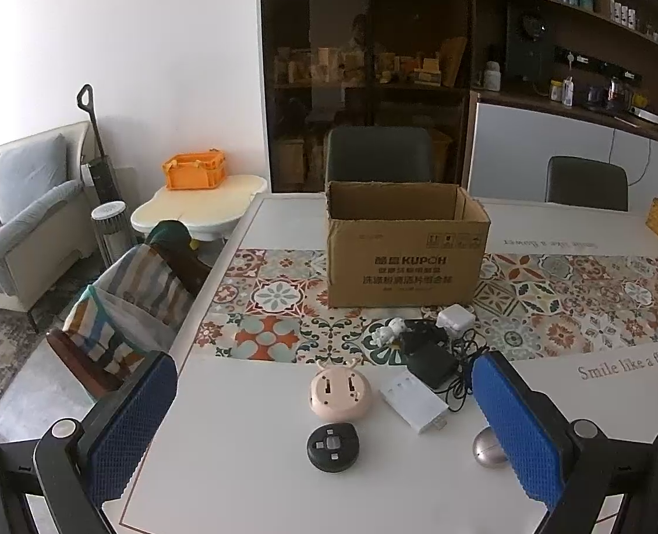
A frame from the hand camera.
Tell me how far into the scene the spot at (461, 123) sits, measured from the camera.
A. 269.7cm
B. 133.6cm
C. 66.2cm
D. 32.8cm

B

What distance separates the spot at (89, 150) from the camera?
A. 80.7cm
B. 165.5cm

B

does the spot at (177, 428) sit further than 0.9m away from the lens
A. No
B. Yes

A

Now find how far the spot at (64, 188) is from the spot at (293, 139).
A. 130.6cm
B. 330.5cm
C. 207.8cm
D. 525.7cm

A

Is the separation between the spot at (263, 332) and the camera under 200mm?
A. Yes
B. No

B

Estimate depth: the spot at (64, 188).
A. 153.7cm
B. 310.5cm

A

